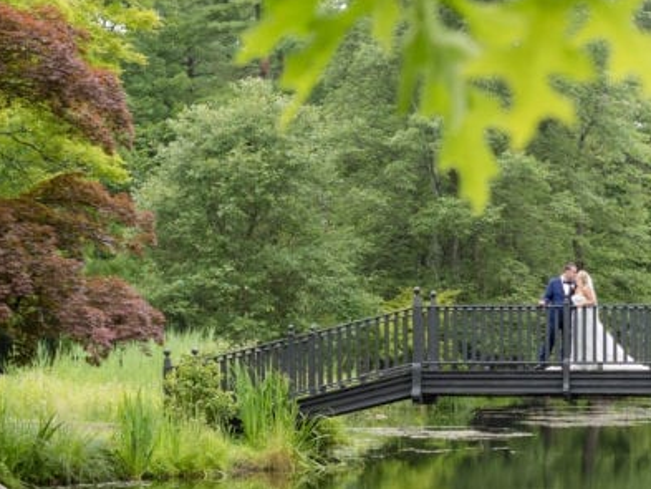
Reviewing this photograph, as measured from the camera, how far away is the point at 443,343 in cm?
2421

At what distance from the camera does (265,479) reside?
72.9ft

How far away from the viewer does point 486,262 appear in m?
37.3

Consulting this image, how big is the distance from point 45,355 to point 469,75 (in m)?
23.9

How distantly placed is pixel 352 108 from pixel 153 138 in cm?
788

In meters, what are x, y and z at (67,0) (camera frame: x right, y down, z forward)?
(-2.96, -2.79, 18.17)

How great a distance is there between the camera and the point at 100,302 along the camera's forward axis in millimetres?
18500

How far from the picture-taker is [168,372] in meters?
23.2

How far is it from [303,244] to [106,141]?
1475 cm

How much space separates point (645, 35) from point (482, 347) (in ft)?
73.7

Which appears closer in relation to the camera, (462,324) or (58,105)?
(58,105)

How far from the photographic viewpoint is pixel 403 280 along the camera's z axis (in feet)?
122

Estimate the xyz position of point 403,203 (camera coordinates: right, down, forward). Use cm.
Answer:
(179, -95, 3679)

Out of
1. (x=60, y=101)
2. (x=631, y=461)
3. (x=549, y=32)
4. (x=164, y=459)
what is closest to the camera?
(x=549, y=32)

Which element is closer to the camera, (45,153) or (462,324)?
(45,153)

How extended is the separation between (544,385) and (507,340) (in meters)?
1.42

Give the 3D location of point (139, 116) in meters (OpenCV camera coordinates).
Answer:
(-5.19, -3.57, 44.38)

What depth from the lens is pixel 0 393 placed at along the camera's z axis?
71.0 feet

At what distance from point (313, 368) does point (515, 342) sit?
2994mm

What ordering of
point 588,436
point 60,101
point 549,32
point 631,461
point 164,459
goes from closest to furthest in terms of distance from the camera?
point 549,32 < point 60,101 < point 164,459 < point 631,461 < point 588,436

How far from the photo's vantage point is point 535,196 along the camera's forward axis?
121 feet

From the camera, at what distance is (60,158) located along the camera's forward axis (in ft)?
62.8

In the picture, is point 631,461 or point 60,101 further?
point 631,461
